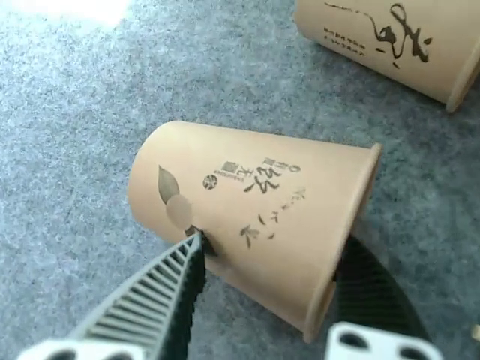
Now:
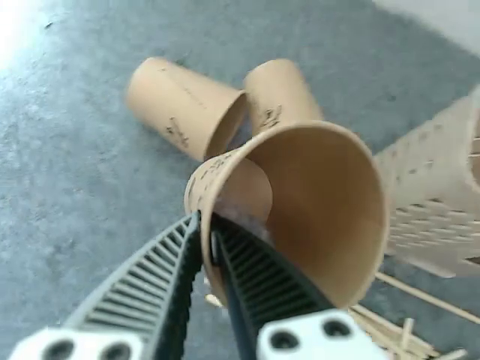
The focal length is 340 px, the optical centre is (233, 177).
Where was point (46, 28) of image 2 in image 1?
out of view
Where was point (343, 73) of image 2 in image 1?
out of view
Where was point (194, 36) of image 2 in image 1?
out of view
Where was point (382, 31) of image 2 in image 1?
out of view
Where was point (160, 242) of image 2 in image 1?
on the gripper
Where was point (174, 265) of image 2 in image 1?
on the gripper
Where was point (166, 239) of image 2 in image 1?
on the gripper
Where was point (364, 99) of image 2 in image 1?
out of view
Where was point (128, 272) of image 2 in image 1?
on the gripper
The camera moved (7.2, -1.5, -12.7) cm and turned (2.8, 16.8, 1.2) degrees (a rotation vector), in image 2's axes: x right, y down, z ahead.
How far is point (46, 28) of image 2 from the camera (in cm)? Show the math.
In image 1: out of view, so can't triangulate
Estimated depth ≈ 32.2 cm
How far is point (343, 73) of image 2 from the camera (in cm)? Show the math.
In image 1: out of view, so can't triangulate
Estimated depth ≈ 36.6 cm
